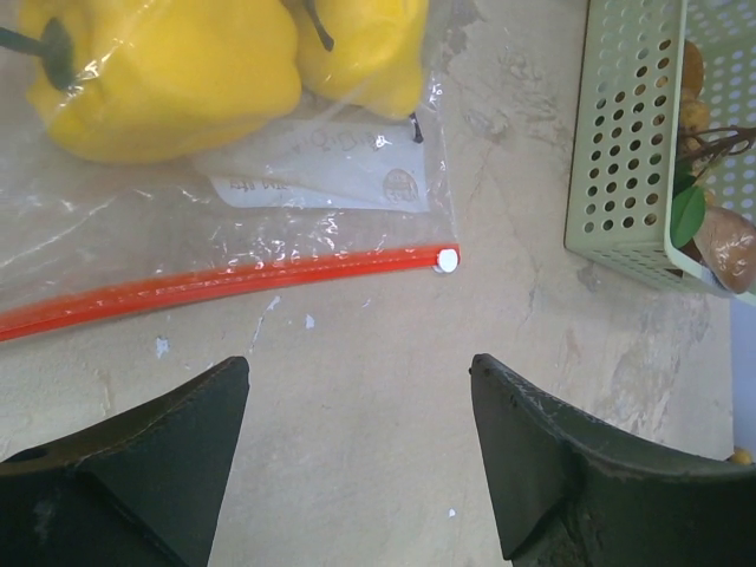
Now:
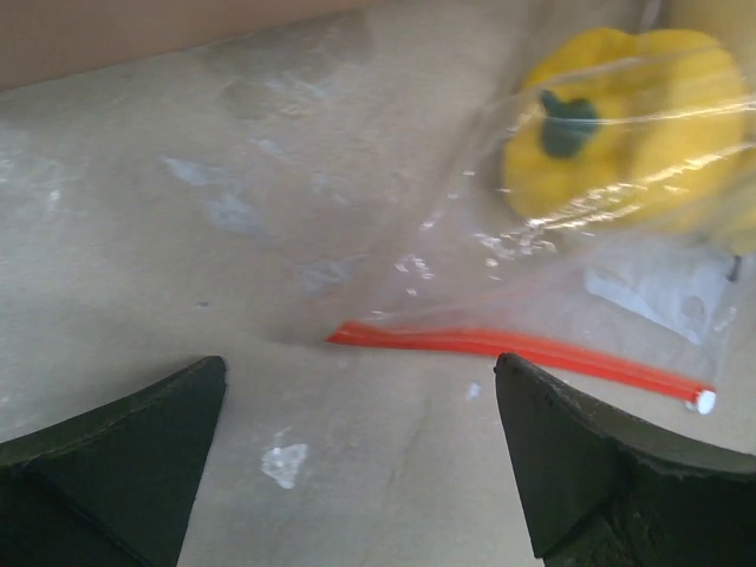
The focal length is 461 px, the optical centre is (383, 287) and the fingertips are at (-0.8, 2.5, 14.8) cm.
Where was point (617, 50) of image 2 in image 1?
out of view
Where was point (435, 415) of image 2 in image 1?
[122, 386]
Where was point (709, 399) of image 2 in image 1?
[450, 256]
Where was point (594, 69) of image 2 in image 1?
out of view
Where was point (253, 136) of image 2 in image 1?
out of view
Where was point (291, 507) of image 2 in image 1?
out of view
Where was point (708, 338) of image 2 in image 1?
[429, 202]
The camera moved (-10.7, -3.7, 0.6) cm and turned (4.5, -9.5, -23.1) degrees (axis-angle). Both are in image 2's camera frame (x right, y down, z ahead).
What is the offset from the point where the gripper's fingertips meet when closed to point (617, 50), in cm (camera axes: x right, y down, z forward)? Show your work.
In image 1: out of view, so can't triangulate
Estimated depth ~ 14.7 cm
Right of the camera = (x - centre x) * depth / focal length = (617 - 383) * 14.7 / 461 = 7.5 cm
Down from the camera = (y - centre y) * depth / focal length = (50 - 287) * 14.7 / 461 = -7.6 cm
From the fingertips = (right, down, depth) - fingertips = (7.5, -7.6, 14.7) - (-0.8, 2.5, 14.8) = (8.3, -10.1, -0.1) cm
Would closing now pinch that exact spot? no
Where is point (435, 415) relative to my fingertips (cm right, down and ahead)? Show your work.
In image 1: (122, 386)
Lens distortion: small
Corrected for the turn = (122, 386) rotated by (-4.5, 9.5, 23.1) degrees = (188, 325)
Shift in x = 188 - 435 = -247 px
Pixels from centre = 188 - 383 = -195 px
Depth = (focal length * move right - pixels from centre * move ahead) / shift = (461 * (-10.7) - (-195) * 0.6) / (-247) = (-4932.7 - (-117)) / (-247) = -4815.7 / (-247) = 19.5 cm
Right of the camera = (x - centre x) * depth / focal length = (435 - 383) * 19.5 / 461 = 2.2 cm
Down from the camera = (y - centre y) * depth / focal length = (415 - 287) * 19.5 / 461 = 5.4 cm
From the fingertips = (right, down, depth) - fingertips = (2.2, 5.4, 19.5) - (-0.8, 2.5, 14.8) = (3.0, 2.9, 4.7) cm
Would closing now pinch that exact spot? no
